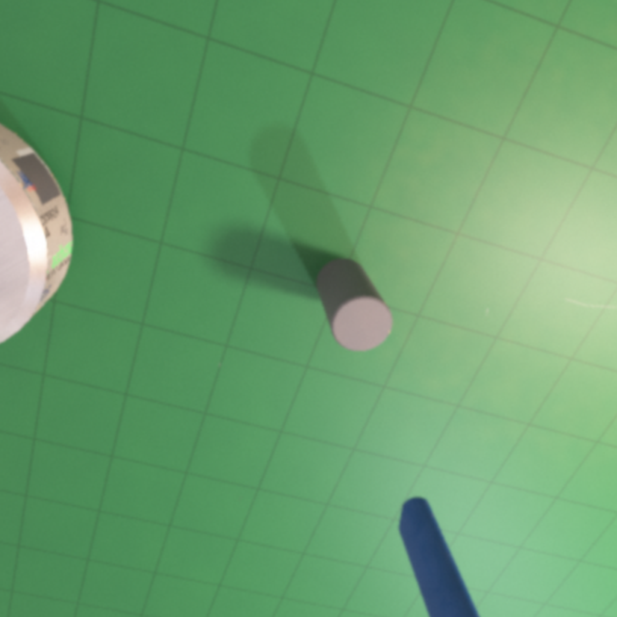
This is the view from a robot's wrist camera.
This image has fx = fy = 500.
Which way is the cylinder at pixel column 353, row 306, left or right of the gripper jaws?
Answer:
right
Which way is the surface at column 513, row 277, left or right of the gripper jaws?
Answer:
right
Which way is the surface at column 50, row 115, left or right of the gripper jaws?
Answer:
left
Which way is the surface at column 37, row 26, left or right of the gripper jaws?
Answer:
left
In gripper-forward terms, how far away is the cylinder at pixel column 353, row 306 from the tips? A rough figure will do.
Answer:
6 cm
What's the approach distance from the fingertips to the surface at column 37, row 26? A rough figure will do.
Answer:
10 cm
